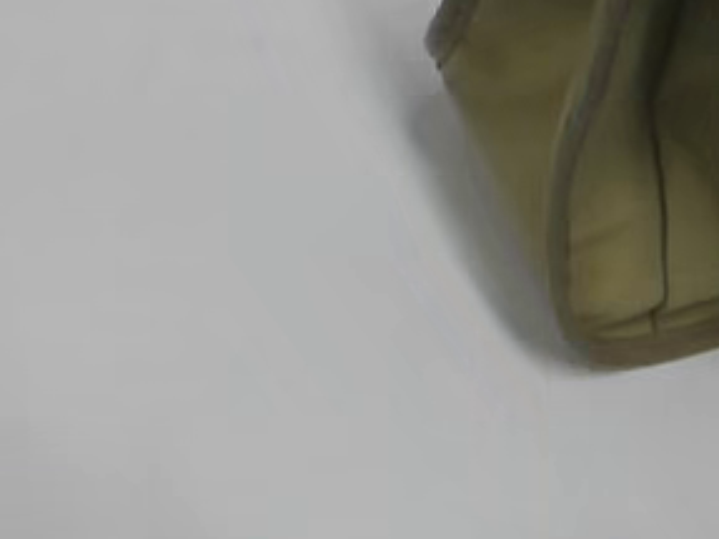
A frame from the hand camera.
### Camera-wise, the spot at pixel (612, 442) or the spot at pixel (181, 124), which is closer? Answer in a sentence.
The spot at pixel (612, 442) is closest.

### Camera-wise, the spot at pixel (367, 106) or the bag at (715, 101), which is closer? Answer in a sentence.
The bag at (715, 101) is closest.

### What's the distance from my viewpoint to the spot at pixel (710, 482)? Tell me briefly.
38.6 cm from the camera.

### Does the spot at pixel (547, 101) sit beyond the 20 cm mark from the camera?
Yep

